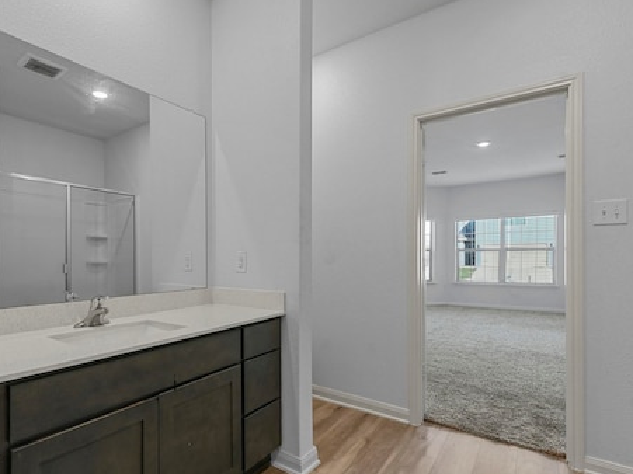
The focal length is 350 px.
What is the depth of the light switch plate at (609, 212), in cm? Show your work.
Edges: (592, 212), (627, 212)
True size ≈ 18.1 cm
Apparent size = 627 - 592 = 35 px
Distance = focal length × true size / apparent size = 350 × 18.1 / 35 = 181.0 cm
